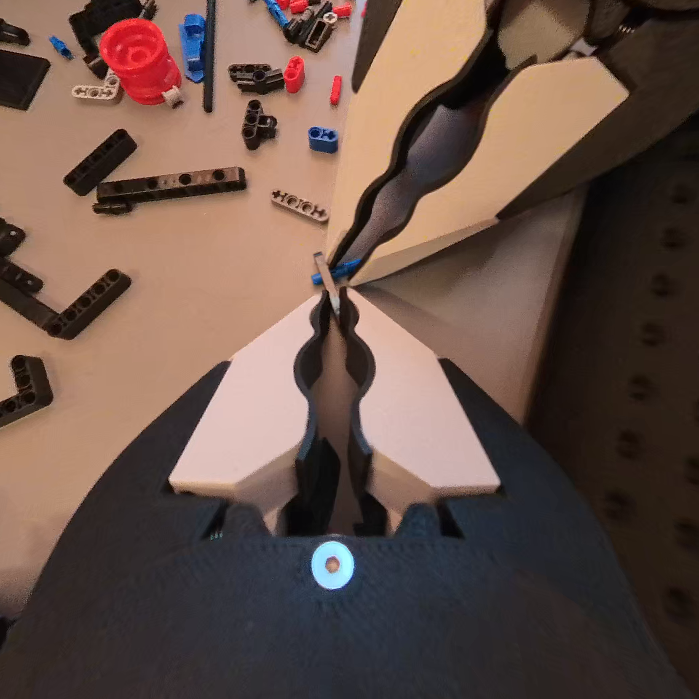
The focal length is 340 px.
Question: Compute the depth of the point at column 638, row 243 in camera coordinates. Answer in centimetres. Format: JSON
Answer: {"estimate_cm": 14.2}

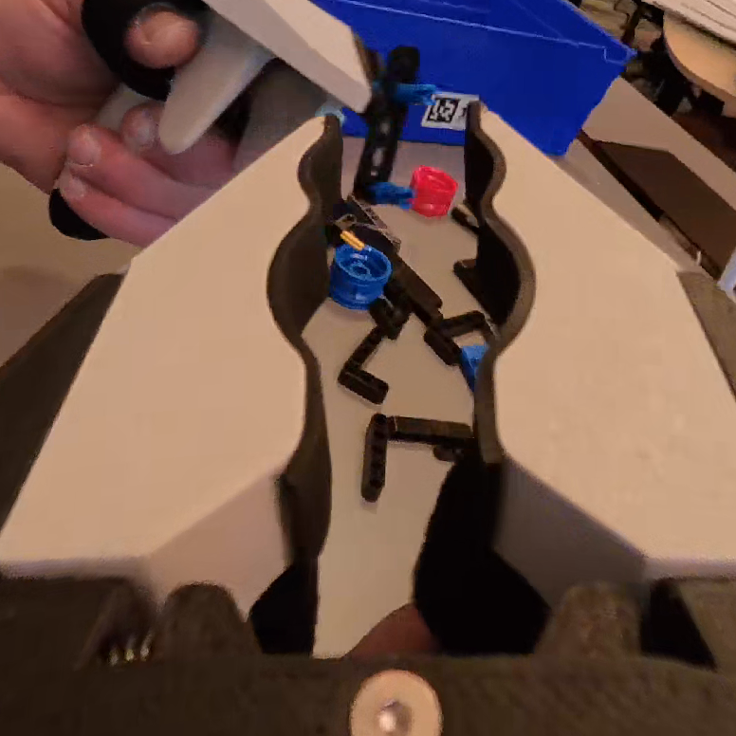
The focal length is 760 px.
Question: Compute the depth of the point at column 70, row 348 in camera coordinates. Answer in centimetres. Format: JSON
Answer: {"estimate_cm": 8.6}

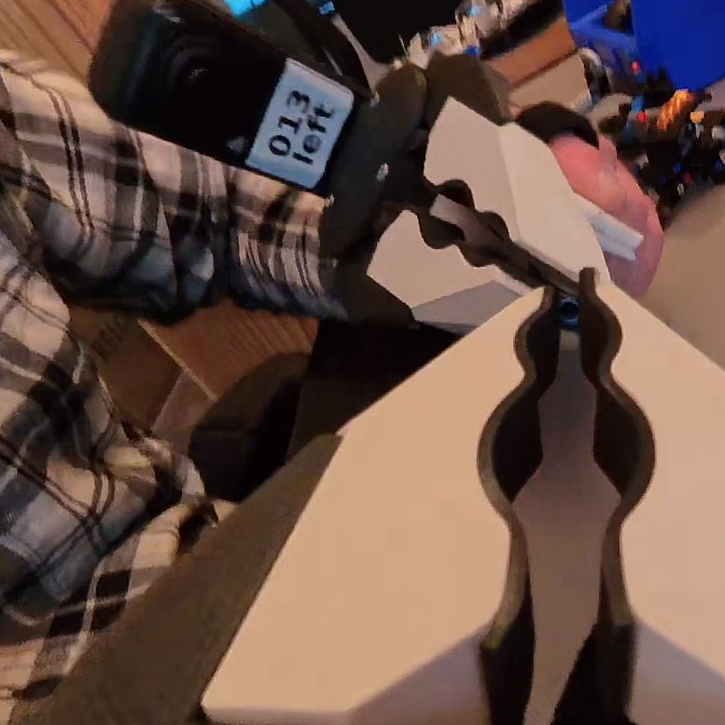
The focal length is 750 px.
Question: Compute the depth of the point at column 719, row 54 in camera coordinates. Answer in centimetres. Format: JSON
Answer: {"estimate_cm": 49.6}

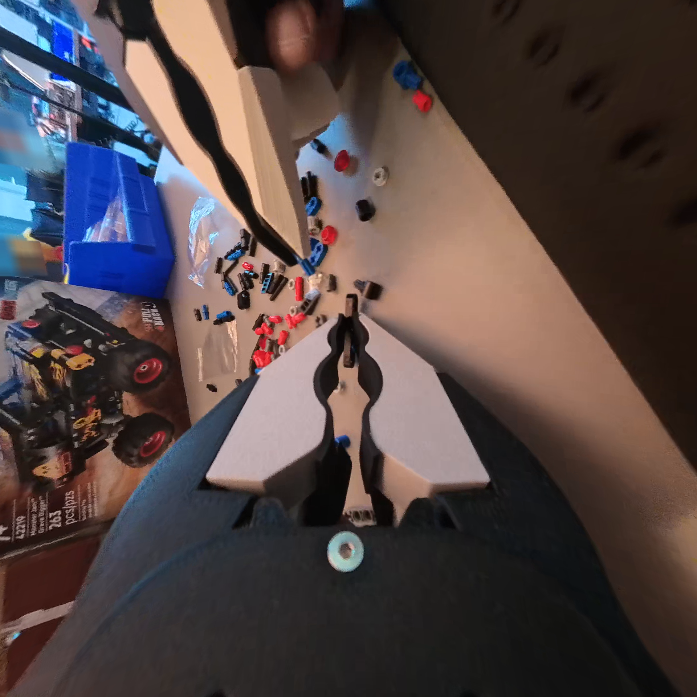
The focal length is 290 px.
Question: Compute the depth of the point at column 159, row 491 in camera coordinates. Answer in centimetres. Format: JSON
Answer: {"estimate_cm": 6.2}

